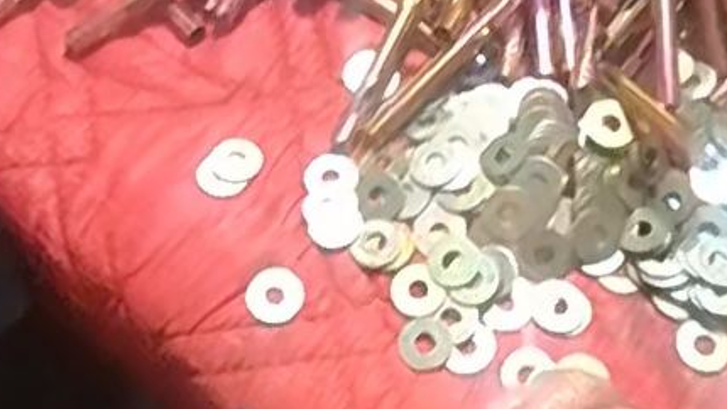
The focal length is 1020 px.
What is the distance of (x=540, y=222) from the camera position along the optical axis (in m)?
0.418

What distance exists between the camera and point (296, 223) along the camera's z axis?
0.428m

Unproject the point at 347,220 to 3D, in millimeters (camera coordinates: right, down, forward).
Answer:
(-7, 7, 429)

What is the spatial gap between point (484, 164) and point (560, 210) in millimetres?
37

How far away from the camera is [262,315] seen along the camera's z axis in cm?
41.0

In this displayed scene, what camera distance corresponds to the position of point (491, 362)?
0.402 meters

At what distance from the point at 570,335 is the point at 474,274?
0.046 m

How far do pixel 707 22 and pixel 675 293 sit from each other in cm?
13.1

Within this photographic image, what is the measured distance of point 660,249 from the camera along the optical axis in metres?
0.418

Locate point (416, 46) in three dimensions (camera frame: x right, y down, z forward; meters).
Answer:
(0.024, -0.070, 0.457)

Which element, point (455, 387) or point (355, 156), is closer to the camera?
point (455, 387)

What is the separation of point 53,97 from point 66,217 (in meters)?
0.060

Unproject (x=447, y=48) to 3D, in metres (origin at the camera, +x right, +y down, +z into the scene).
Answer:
(0.037, -0.069, 0.451)

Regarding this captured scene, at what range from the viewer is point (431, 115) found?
0.448 metres

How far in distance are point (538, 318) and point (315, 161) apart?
116 millimetres

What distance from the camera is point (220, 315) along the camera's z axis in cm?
41.3

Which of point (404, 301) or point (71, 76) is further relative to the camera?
point (71, 76)

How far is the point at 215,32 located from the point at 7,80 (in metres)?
0.094

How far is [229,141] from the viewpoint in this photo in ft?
1.457

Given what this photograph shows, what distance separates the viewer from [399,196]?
43.1 cm

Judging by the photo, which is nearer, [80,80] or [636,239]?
[636,239]
